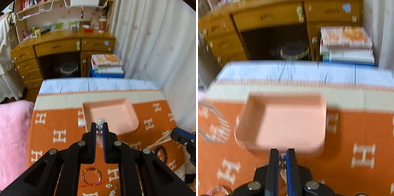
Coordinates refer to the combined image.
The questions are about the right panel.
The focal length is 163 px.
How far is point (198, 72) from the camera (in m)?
1.340
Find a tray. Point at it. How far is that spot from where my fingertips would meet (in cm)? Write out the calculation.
Where the fingertips would meet: pixel (283, 155), depth: about 12.9 cm
Tray: pixel (288, 121), depth: about 36.2 cm
Forward = object depth - fingertip depth = 36.2 - 12.9 = 23.3 cm
Right of the fingertips: about 1.5 cm
Down from the fingertips: about -1.2 cm
Total distance = sqrt(forward^2 + right^2 + down^2) = sqrt(23.3^2 + 1.5^2 + (-1.2)^2) = 23.4 cm
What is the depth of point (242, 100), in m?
0.440
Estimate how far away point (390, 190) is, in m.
0.220
